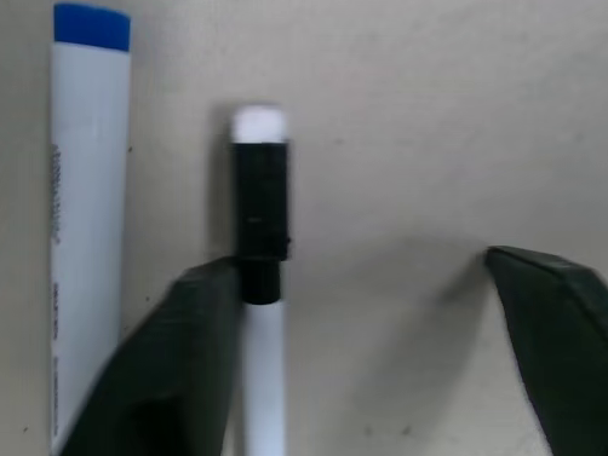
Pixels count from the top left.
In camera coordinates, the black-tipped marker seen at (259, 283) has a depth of 0.099 m.
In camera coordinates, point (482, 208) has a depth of 0.102 m.
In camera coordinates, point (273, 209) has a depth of 0.094 m.
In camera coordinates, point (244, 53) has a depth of 0.091 m.
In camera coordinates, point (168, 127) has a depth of 0.095 m.
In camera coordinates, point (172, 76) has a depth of 0.092 m.
